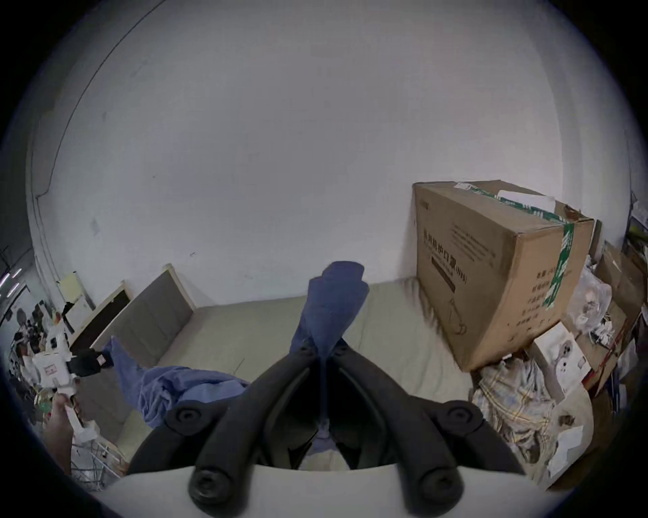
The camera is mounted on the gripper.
Estimate how far from the lens the spot at pixel 347,128 is. [m] Leave out the unit.
0.678
Determine whether the spot at pixel 450,265 or the spot at pixel 217,214 is closer to the camera.
spot at pixel 450,265
Identify the one closer to the camera: the spot at pixel 199,221 or the spot at pixel 369,349.
spot at pixel 369,349
The spot at pixel 265,245 — depth? [m] Leave out the unit.
0.950
In this picture, how far from the camera is the spot at pixel 312,264? [m] Leave out the unit.
0.989
What's the 3D distance the spot at pixel 347,128 to the spot at pixel 199,221? [m] Leave out the unit.
0.875
